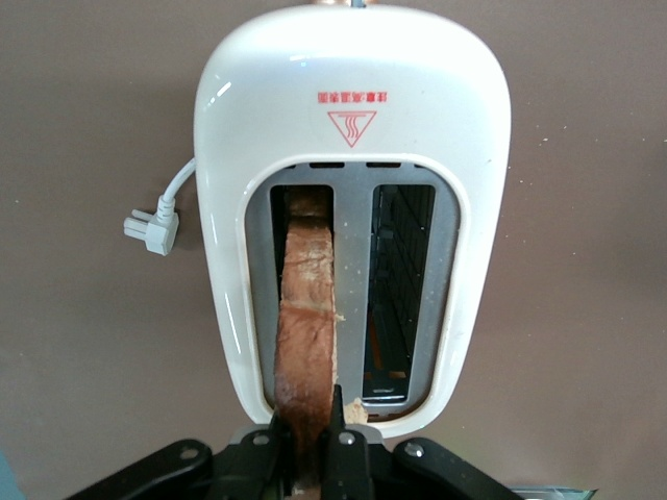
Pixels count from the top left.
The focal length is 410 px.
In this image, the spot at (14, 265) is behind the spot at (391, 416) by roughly 12.2 cm.
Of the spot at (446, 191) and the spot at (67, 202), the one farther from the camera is the spot at (67, 202).
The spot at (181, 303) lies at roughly 37.5 cm from the camera.
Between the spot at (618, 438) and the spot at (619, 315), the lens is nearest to the spot at (619, 315).
